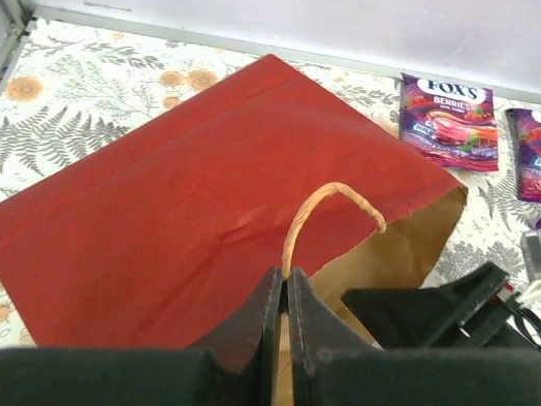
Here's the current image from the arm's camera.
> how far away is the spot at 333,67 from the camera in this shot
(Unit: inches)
23.4 in
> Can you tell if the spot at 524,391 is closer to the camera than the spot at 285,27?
yes
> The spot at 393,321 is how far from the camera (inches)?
11.5 in
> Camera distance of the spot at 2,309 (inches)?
15.3 in
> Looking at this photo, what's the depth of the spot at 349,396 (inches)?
1.2 in
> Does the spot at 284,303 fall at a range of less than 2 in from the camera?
no
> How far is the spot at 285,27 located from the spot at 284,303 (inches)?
21.5 in
